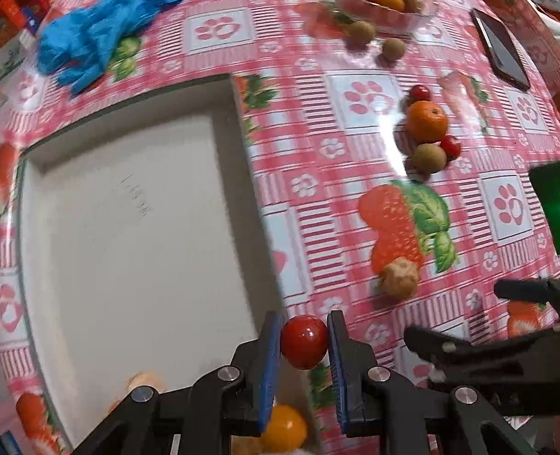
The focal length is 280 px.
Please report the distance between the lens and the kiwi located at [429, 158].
8.1 inches
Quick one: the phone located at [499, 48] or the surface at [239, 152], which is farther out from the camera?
The phone located at [499, 48]
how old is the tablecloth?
Can't tell its age from a photo.
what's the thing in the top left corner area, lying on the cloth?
crumpled blue plastic or glove-like item
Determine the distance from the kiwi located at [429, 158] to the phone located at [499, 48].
11.8 inches
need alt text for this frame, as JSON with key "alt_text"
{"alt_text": "Black gripper holding a small round red item beside a shallow white tray on a colorful patterned tablecloth, with more small round items around"}
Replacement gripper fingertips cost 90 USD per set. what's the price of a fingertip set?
90 USD
